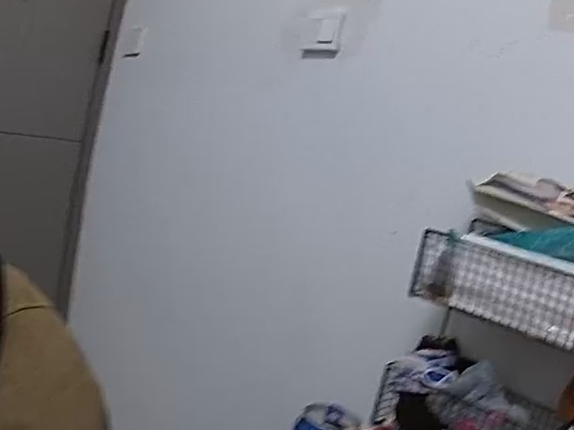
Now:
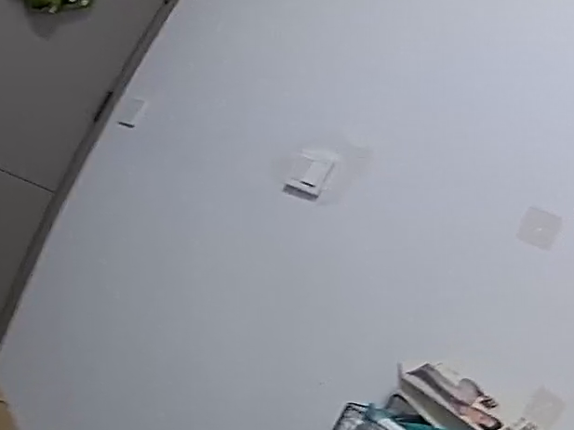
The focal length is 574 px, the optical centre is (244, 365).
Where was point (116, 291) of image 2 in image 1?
[166, 211]
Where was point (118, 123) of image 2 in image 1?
[123, 56]
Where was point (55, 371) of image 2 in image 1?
[127, 311]
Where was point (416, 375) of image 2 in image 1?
[489, 185]
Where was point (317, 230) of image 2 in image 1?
[347, 83]
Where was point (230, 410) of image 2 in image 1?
[309, 289]
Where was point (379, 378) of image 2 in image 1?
[452, 212]
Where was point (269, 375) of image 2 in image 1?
[339, 241]
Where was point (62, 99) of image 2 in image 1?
[60, 51]
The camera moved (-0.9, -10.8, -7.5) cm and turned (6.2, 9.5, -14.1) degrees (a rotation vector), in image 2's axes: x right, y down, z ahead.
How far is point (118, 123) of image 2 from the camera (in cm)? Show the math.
Match in image 1: (123, 56)
Lens distortion: too large to triangulate
Depth by eye ≈ 160.8 cm
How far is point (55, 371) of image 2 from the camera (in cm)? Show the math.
Match in image 1: (127, 311)
Lens distortion: too large to triangulate
Depth by eye ≈ 156.9 cm
